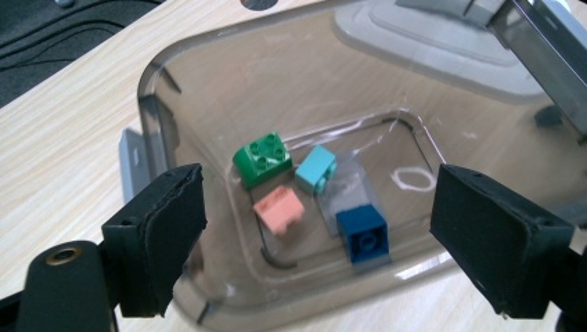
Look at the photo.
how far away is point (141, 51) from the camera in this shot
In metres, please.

0.348 m.

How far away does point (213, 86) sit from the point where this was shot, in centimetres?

20.5 cm.

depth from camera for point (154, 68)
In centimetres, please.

17.1 cm.

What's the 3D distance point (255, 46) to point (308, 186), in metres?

0.116 m.

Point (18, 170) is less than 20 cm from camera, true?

No.

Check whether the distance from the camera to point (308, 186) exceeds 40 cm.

No.

